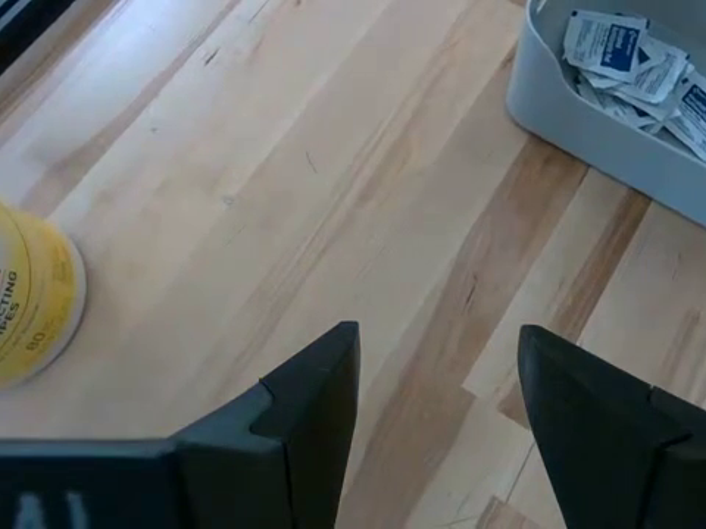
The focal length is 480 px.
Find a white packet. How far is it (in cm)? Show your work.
Location: (603, 36)
Edges: (565, 34), (637, 50)
Size in pixels = √((637 − 565)² + (50 − 34)²) = 74 px
Actual size ≈ 5.1 cm
Depth = focal length × actual size ÷ size in pixels = 480 × 5.1 ÷ 74 = 33.1 cm
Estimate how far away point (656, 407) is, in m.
0.07
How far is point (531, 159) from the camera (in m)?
0.31
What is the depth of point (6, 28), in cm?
31.1
